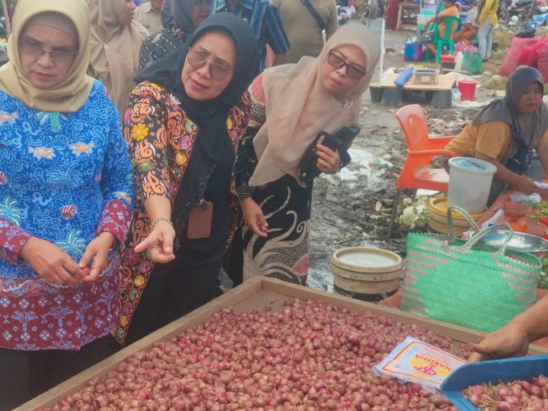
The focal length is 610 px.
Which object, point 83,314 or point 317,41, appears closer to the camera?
point 83,314

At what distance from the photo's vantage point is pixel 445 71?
46.1 feet

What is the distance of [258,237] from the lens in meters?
3.06

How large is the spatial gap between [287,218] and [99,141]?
124cm

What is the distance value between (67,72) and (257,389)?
3.89 feet

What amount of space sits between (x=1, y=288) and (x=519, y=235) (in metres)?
2.53

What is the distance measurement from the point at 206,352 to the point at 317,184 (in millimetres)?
4805

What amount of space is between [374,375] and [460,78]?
11.6 meters

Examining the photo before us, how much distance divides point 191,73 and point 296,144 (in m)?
0.79

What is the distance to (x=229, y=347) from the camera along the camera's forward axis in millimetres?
2199

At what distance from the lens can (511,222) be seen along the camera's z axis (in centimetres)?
422

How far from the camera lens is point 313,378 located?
2034 millimetres

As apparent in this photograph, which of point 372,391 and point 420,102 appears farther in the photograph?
point 420,102

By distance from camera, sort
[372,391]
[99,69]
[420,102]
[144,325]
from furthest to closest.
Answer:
[420,102]
[99,69]
[144,325]
[372,391]

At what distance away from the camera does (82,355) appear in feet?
7.07

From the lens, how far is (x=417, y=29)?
67.8ft

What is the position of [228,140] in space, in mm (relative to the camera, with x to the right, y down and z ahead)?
(-189, -269, 2501)

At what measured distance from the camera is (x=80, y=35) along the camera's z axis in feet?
6.33

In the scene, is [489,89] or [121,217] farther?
[489,89]

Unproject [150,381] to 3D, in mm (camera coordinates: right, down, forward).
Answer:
(-398, 566, 1964)

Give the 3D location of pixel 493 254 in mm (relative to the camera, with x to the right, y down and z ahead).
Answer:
(833, 186, 2385)

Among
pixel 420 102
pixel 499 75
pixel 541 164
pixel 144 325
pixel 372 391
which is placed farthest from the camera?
pixel 499 75

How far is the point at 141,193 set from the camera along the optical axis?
2.10 m
